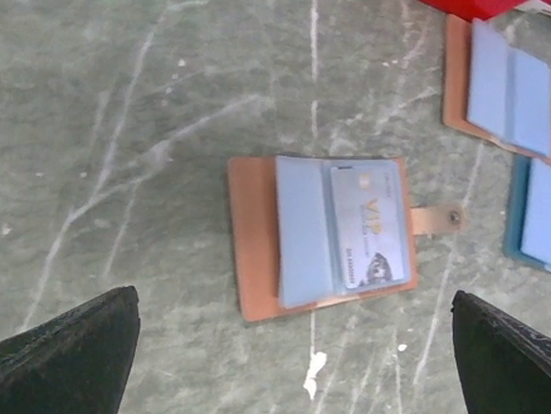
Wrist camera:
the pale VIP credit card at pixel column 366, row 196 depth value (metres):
0.402
